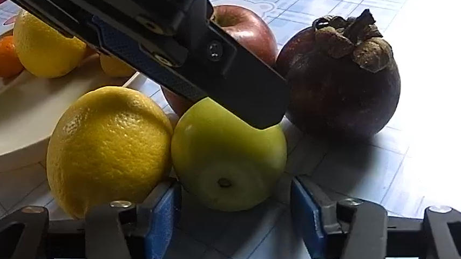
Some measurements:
If the box drawn around the dark mangosteen is expanded until it covers the green apple too, which vertical edge of the box stays where it was, the right or left one? Answer: Right.
Where should a highlight box go to cover the lemon, left or right? Answer: Left.
Which way do you tap the lemon, right or left in this view, to close the gap between it and the dark mangosteen? Answer: Right.
Rotating the picture 90 degrees counterclockwise, which would sit farther right, the dark mangosteen or the lemon? Answer: The lemon.
Starting a slow upward pan at the bottom of the picture, which would a viewer see before the other: the dark mangosteen or the green apple? Answer: The green apple.
